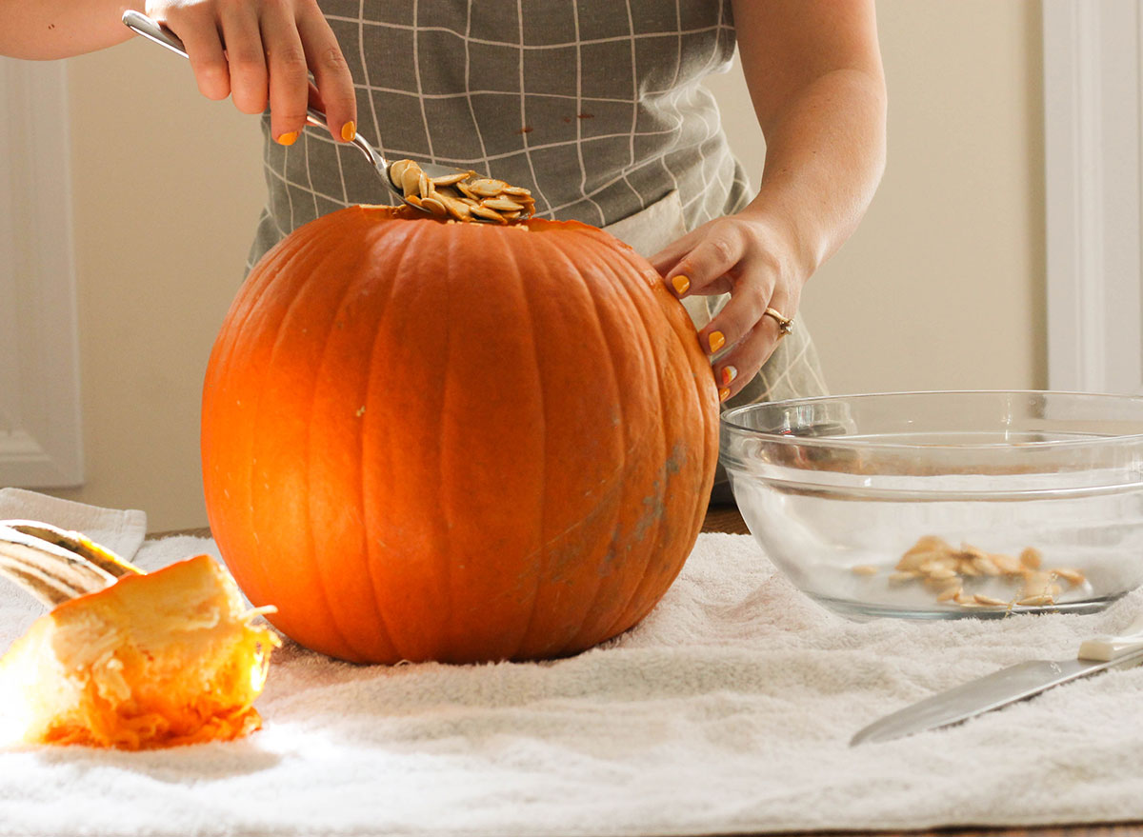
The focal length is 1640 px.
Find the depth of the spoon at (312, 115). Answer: The depth of the spoon at (312, 115) is 850 mm.
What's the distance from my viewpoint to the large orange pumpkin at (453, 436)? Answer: Measured from the camera, the large orange pumpkin at (453, 436) is 737 mm away.
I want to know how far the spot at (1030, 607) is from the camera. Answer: From the look of it, the spot at (1030, 607) is 794 mm from the camera.
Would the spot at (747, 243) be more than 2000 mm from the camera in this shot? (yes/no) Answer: No.
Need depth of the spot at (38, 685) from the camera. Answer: The camera sees the spot at (38, 685) at a depth of 666 mm.
